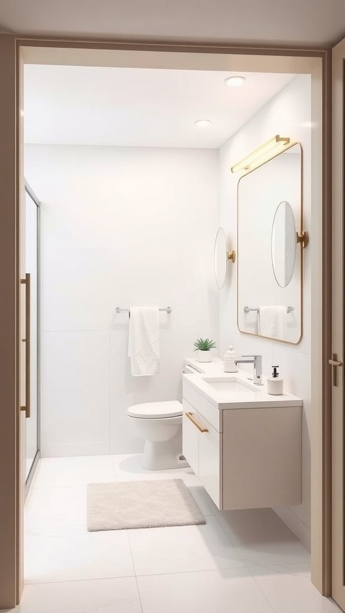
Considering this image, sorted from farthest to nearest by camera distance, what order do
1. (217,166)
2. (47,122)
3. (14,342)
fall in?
(217,166), (47,122), (14,342)

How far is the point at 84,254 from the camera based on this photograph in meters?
4.51

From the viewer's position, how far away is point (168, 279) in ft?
15.2

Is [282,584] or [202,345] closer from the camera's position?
[282,584]

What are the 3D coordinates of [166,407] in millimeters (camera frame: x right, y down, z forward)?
(-41, 735, 4156)

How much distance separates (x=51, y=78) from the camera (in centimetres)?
310

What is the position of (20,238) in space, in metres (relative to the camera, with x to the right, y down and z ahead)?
(-0.60, -0.27, 2.27)

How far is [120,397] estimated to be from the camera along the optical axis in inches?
180

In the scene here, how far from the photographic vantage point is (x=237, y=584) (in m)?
2.48

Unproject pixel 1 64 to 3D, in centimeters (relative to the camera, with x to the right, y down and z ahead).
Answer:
(-66, -93, 219)

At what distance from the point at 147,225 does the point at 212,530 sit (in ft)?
8.00

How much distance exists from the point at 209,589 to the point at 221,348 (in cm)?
235

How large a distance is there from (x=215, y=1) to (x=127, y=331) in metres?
2.94

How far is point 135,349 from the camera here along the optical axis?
4438 millimetres

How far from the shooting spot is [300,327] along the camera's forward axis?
2932mm

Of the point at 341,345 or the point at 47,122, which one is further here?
the point at 47,122

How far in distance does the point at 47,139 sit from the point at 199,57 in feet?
7.53

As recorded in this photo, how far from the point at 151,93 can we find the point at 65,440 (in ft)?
8.75

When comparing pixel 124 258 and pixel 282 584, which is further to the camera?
pixel 124 258

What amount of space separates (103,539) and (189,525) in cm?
48

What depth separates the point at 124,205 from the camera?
4551 mm

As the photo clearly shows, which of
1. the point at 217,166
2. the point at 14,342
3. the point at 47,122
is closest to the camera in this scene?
the point at 14,342

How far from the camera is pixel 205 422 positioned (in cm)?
309
